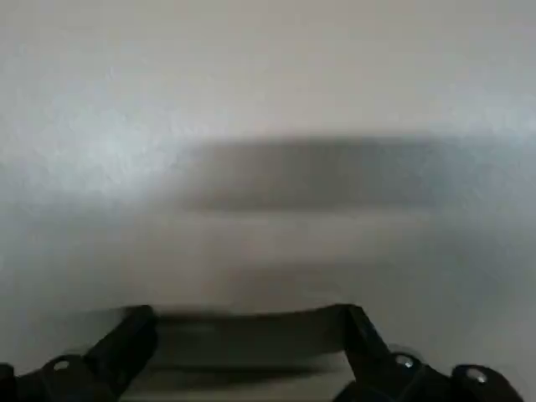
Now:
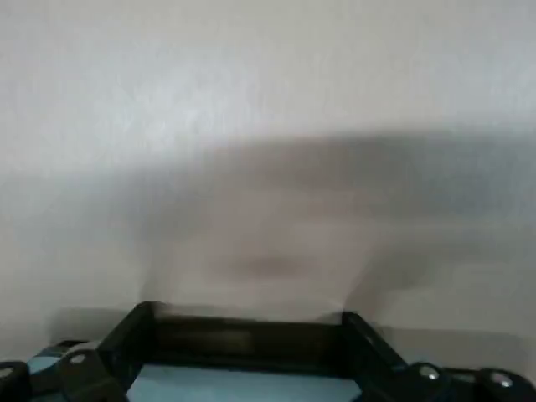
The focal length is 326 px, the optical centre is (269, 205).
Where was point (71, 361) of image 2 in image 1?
on the gripper
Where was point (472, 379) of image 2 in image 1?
on the gripper
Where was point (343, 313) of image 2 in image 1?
on the gripper
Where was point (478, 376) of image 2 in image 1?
on the gripper
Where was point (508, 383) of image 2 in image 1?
on the gripper
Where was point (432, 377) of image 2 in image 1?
on the gripper
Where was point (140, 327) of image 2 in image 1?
on the gripper
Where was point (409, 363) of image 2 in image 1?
on the gripper
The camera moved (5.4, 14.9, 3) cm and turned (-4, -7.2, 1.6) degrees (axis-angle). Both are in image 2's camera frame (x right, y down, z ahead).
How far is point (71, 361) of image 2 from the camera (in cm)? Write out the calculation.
In image 1: it moves with the camera, so can't triangulate
Estimated depth ≈ 9.5 cm
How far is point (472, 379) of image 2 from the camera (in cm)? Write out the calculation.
In image 1: it moves with the camera, so can't triangulate
Estimated depth ≈ 8.7 cm
